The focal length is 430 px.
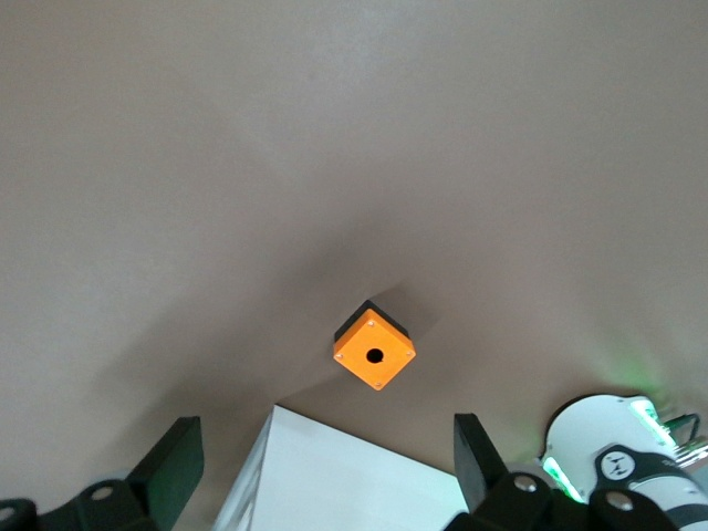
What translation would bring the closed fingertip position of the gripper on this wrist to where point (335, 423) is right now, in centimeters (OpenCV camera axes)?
(-2.1, 17.3, 47.5)

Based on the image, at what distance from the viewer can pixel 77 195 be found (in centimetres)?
51.6

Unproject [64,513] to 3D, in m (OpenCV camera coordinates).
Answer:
(-0.073, 0.062, 0.107)

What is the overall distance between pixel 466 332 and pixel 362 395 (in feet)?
0.577

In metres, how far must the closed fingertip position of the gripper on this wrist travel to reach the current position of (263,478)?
0.378

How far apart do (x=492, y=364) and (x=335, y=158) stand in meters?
0.365

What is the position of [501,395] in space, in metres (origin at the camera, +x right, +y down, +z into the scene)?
(0.216, 0.191, 0.636)

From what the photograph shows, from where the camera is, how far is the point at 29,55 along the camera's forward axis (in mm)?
465

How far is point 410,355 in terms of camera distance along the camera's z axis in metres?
0.539

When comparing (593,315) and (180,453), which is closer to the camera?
(180,453)

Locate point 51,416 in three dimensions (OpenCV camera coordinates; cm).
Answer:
(-44.3, 21.7, 61.5)

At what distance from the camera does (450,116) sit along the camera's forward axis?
0.504 m

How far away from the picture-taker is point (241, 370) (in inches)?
23.76

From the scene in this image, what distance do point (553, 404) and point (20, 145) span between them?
79.0 centimetres

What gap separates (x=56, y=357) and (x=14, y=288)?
0.108 m

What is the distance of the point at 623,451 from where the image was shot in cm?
55.1

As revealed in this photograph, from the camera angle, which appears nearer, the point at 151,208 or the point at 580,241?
the point at 151,208

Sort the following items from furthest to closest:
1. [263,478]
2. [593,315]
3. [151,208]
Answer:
1. [593,315]
2. [151,208]
3. [263,478]

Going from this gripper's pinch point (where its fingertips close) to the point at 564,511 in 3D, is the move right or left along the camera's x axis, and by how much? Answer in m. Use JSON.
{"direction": "right", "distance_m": 0.060}

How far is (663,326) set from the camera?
60.8cm

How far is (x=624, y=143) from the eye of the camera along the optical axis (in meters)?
0.522

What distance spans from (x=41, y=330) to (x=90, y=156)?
0.826 ft

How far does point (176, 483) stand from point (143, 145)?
0.467 m

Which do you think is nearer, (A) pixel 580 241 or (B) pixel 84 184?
(B) pixel 84 184

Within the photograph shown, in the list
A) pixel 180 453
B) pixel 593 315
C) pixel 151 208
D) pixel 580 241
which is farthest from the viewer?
pixel 593 315

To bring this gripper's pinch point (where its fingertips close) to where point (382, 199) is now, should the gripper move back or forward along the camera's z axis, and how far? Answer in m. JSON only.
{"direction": "forward", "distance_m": 0.370}

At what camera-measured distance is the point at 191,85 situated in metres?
0.482
